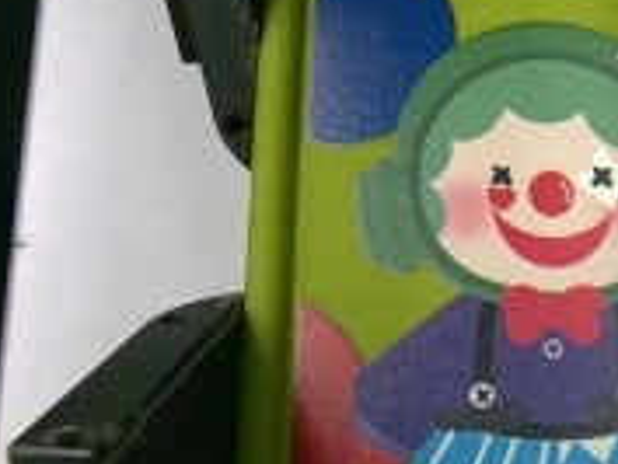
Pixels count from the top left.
> Estimate the distance from the camera to the spot at (68,326). (in inches) Answer in JSON.
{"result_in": 7.5}
> I'd like the distance from the camera to the spot at (598,200). (in inches) Answer in JSON.
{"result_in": 3.2}
> how far away is the spot at (532,176) from the camera in this shot
(in inches) Answer in JSON.
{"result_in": 3.3}
> The spot at (598,200) to the spot at (532,176), how far, in inches? Answer in JSON.
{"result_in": 0.3}
> How far from the spot at (68,326) is the spot at (274,204), in inches? Answer in JSON.
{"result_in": 4.7}
> What depth does the camera see the spot at (260,29) at, in inches? Answer in JSON.
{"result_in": 3.7}
> How far into the scene is the spot at (504,29), counting from the camera, in inches? Answer in JSON.
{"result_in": 3.5}
